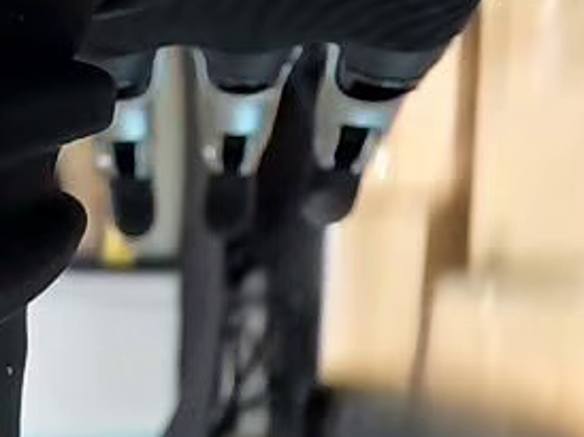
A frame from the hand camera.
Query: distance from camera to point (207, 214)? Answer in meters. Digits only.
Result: 0.188
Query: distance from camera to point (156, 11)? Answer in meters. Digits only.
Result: 0.077
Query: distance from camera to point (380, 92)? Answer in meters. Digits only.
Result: 0.136
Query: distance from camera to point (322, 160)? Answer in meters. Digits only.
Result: 0.156
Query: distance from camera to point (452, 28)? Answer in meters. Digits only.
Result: 0.103
